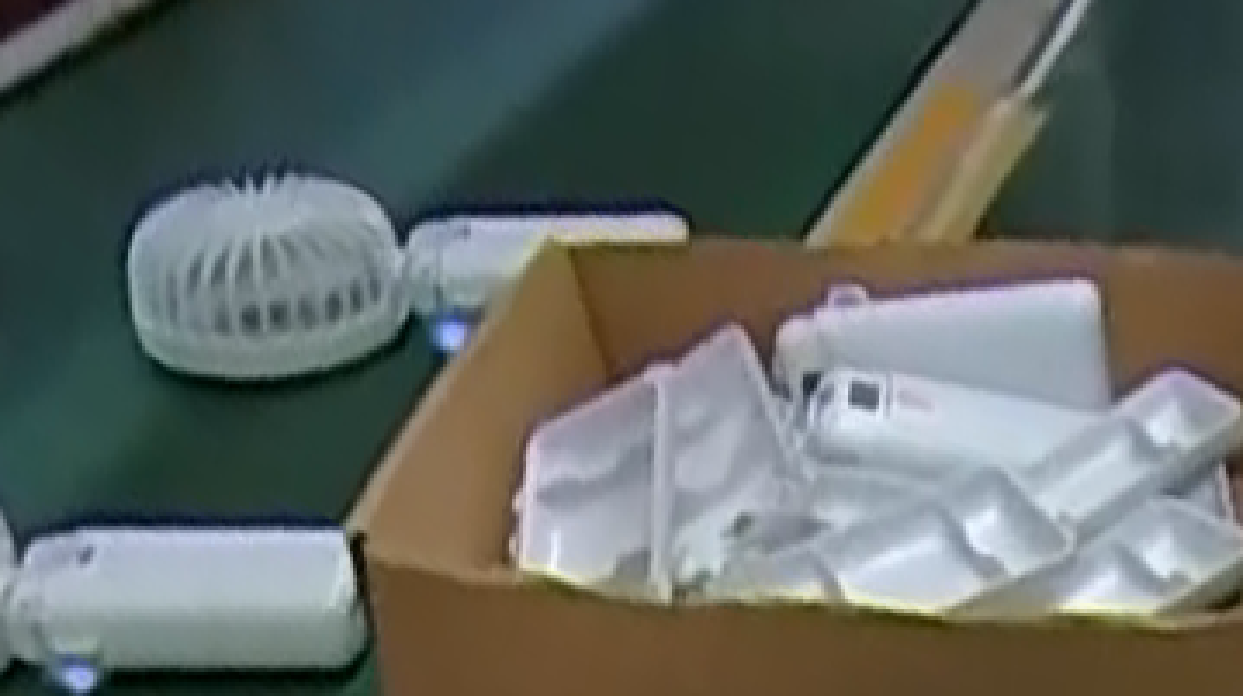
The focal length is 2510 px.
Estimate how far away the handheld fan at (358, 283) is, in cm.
85.0
